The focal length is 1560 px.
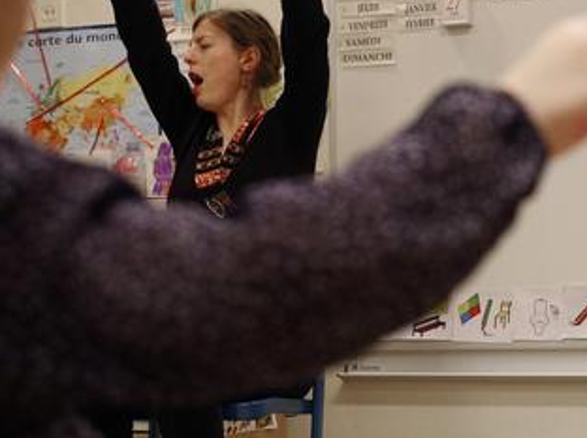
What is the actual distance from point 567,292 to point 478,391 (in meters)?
0.37

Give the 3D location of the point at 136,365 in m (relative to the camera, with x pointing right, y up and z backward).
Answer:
(-0.08, -0.08, -0.81)

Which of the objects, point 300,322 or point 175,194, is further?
point 175,194

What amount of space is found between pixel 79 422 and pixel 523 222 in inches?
129

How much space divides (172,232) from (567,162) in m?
3.41

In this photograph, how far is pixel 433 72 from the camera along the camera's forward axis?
426 cm

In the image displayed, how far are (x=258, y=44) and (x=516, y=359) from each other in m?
1.11

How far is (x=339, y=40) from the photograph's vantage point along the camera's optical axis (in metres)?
4.36

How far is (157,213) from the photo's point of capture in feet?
2.72

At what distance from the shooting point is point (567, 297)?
4.09 meters

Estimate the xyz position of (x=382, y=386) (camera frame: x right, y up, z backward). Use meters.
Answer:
(0.25, -0.47, -4.32)

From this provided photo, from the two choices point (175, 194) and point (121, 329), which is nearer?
point (121, 329)

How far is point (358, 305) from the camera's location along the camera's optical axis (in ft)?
2.65

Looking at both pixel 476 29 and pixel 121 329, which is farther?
pixel 476 29

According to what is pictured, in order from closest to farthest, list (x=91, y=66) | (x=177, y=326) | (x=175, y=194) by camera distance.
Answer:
(x=177, y=326) < (x=175, y=194) < (x=91, y=66)

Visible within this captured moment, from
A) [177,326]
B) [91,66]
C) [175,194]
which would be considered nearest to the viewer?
[177,326]

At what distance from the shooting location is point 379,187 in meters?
0.81

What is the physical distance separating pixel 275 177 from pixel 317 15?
15.8 inches

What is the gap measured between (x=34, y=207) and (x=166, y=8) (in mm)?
3877

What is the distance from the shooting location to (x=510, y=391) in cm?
418

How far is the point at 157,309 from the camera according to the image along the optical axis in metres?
0.80

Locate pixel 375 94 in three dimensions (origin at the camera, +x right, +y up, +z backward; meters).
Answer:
(0.23, 0.34, -4.32)

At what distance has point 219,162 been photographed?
12.0ft
